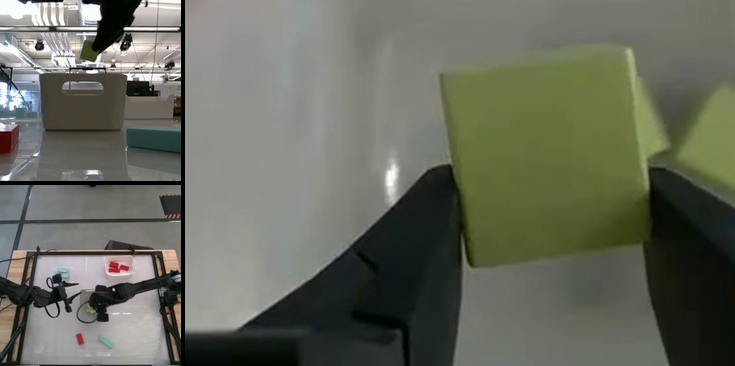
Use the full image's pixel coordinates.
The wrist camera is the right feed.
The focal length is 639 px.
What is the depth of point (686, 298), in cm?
8.6
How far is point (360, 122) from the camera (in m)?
0.24
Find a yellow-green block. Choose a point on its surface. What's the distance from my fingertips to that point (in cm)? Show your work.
Where the fingertips would meet: at (566, 202), depth ~ 10.9 cm
Yellow-green block: at (546, 155), depth ~ 9.5 cm
Ahead = object depth - fingertip depth = 9.5 - 10.9 = -1.4 cm
Right of the fingertips ~ -0.4 cm
Down from the fingertips ~ -0.9 cm
Total distance = sqrt(ahead**2 + right**2 + down**2) = sqrt((-1.4)**2 + (-0.4)**2 + (-0.9)**2) = 1.7 cm
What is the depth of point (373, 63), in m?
0.24
